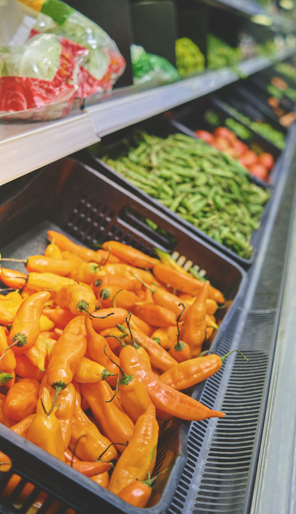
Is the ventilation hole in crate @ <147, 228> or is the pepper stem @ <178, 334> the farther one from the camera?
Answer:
ventilation hole in crate
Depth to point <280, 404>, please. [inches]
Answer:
20.1
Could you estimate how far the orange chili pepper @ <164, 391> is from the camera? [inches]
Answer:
19.4
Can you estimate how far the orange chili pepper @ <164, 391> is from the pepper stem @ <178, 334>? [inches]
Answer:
2.8
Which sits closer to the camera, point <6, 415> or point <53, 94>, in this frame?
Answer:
point <6, 415>
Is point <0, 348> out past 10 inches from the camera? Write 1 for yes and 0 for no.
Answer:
1
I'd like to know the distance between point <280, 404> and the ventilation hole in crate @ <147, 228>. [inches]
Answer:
12.7
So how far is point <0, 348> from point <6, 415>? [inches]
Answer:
2.6
